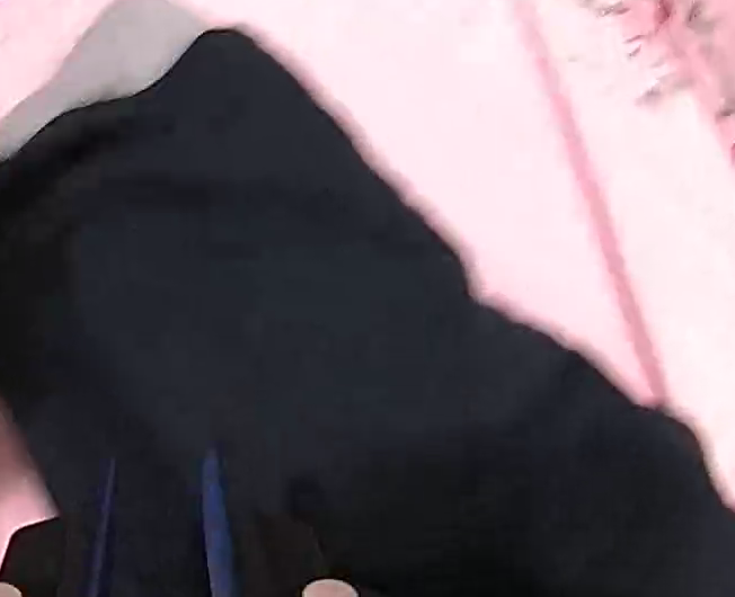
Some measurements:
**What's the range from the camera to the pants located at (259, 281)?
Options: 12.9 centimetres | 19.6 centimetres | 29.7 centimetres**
19.6 centimetres

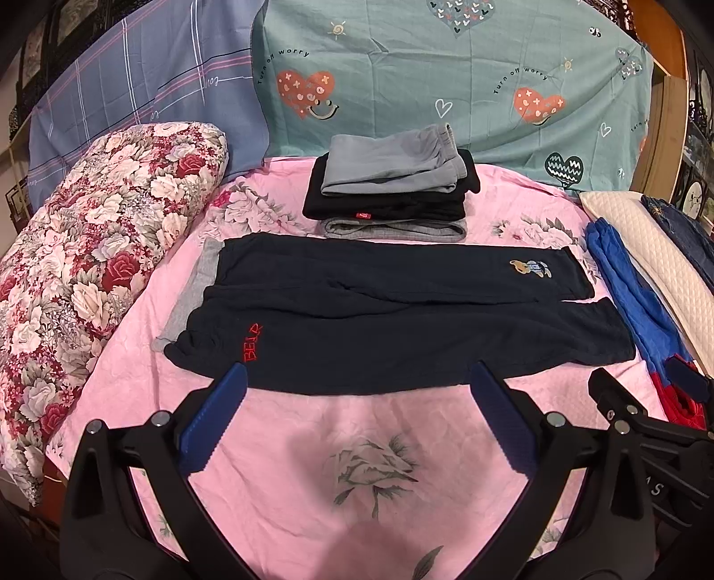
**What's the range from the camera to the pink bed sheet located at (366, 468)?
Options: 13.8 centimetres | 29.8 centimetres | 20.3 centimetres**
20.3 centimetres

